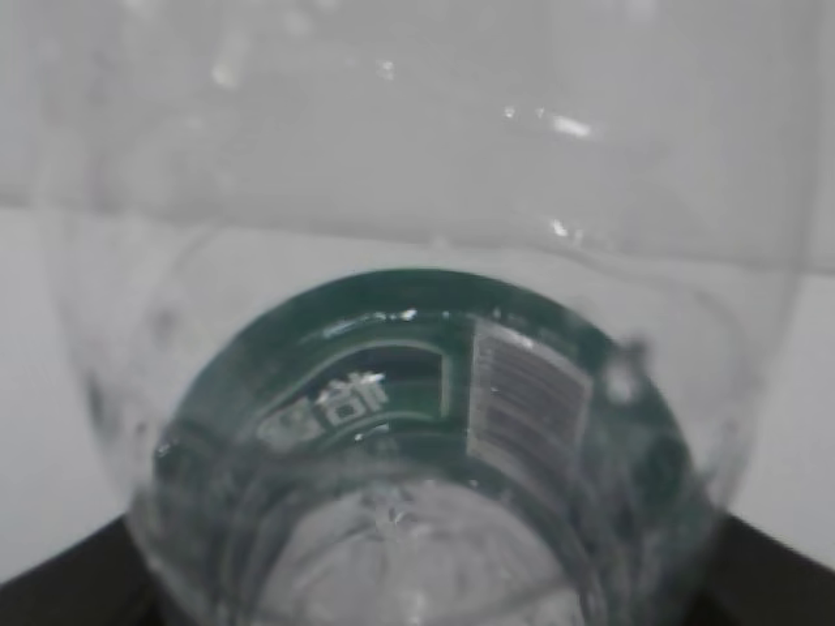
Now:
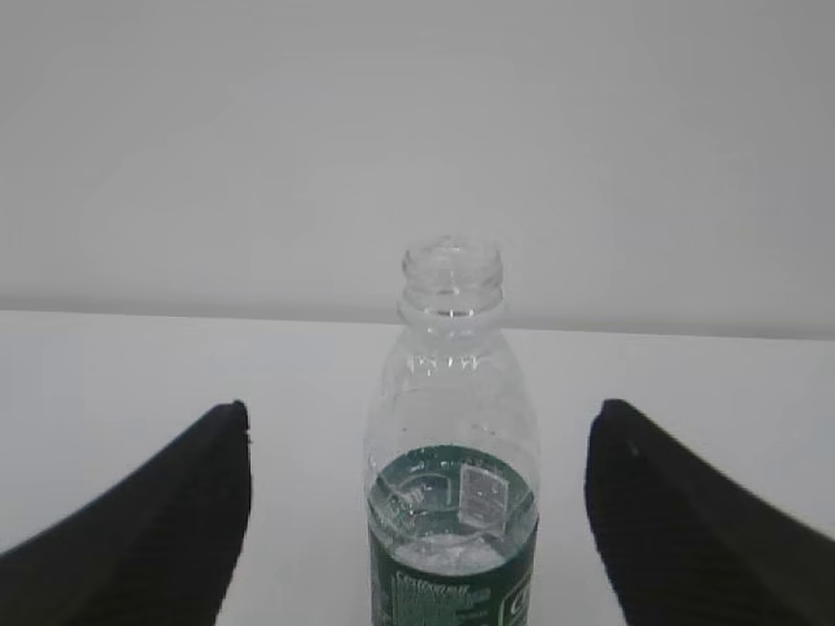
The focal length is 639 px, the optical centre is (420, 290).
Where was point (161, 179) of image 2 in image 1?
[53, 23]
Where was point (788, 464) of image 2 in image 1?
[818, 406]
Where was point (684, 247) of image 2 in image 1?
[698, 151]
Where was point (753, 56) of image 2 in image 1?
out of view
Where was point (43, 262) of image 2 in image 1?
out of view
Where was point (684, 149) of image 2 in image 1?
[714, 24]
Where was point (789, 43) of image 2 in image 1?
out of view
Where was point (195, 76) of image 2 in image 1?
out of view
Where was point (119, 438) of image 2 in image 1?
out of view
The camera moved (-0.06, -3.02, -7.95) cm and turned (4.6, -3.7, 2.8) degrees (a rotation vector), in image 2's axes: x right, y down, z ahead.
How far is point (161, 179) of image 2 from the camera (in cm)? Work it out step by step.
Same point in image 1: (53, 23)
Lens distortion: small
With the camera's turn undone = (53, 23) rotated by (-4.6, 3.7, -2.8) degrees = (105, 105)
Shift in y = 105 - 179 = -74 px
Pixels from centre = 105 - 290 = -185 px
Depth = (focal length · move down - pixels from centre · move ahead) / shift = (639 · (-3.02) - (-185) · (-7.95)) / (-74) = (-1929.78 - 1470.75) / (-74) = -3400.53 / (-74) = 46.0 cm
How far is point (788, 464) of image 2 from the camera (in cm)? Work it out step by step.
Same point in image 1: (818, 406)
Lens distortion: small
With the camera's turn undone = (818, 406) rotated by (-4.6, 3.7, -2.8) degrees = (892, 444)
Shift in x = 892 - 788 = 104 px
Pixels from centre = 892 - 420 = 472 px
Depth = (focal length · move right - pixels from centre · move ahead) / shift = (639 · (-0.06) - 472 · (-7.95)) / 104 = (-38.34 - (-3752.4)) / 104 = 3714.06 / 104 = 35.7 cm
